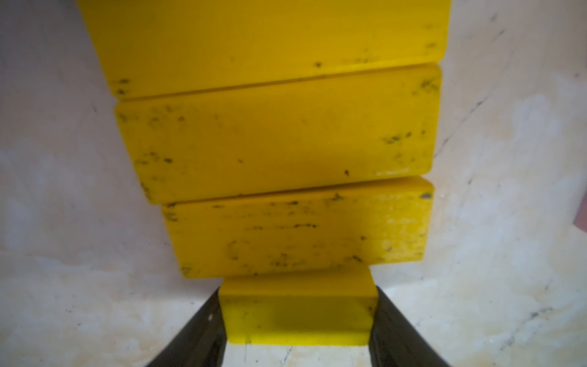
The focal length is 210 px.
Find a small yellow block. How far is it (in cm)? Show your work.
Position in the image: (296, 318)
Edge pixels: (223, 318), (376, 303)
Size in pixels = √((376 - 223)² + (318 - 303)²) = 154 px
True size ≈ 6.0 cm
Distance = focal length · true size / size in pixels = 210 · 6.0 / 154 = 8.2 cm
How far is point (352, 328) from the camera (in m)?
0.084
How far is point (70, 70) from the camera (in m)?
0.066
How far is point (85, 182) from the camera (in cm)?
7.8
